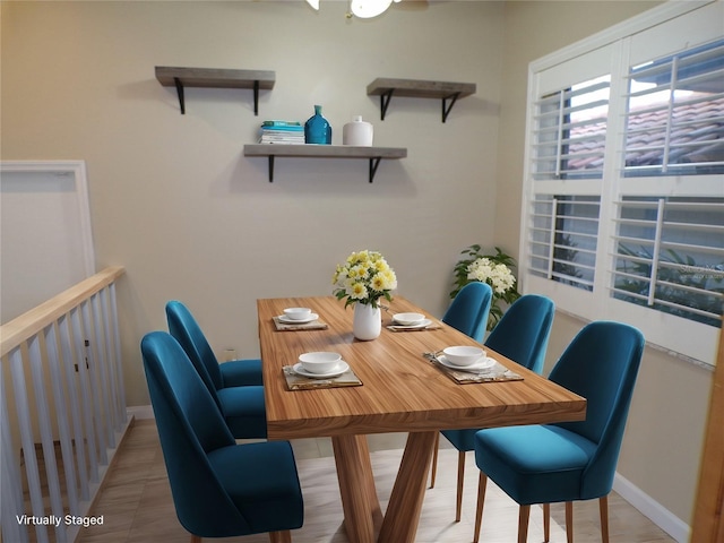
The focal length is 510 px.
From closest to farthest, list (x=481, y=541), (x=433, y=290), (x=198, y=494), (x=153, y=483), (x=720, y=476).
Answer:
(x=720, y=476), (x=198, y=494), (x=481, y=541), (x=153, y=483), (x=433, y=290)

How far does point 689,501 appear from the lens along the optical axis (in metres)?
2.24

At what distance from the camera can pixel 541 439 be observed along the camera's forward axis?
1.96 metres

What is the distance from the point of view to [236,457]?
5.80 feet

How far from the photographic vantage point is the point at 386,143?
3705 mm

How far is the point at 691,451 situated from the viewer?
223 cm

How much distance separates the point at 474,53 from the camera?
3.74 metres

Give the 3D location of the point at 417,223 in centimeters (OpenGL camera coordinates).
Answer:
(42, 36, -385)

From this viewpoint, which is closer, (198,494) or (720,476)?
(720,476)

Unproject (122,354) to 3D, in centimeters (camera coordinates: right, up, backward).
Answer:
(-166, -58, -355)

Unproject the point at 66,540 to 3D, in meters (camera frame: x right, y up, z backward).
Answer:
(-1.23, -1.11, -2.12)

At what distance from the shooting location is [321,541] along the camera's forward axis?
7.37ft

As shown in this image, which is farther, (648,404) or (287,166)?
(287,166)

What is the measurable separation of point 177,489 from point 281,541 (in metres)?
0.43

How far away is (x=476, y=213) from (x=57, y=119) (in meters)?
2.95

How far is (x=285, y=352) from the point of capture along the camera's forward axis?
1.99m

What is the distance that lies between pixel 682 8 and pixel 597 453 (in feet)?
6.20

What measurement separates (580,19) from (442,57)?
3.47 feet

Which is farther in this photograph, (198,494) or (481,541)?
(481,541)

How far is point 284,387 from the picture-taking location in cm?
161

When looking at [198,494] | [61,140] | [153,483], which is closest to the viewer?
[198,494]

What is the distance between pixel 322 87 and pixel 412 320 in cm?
196

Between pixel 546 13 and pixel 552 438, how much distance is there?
2.60 m
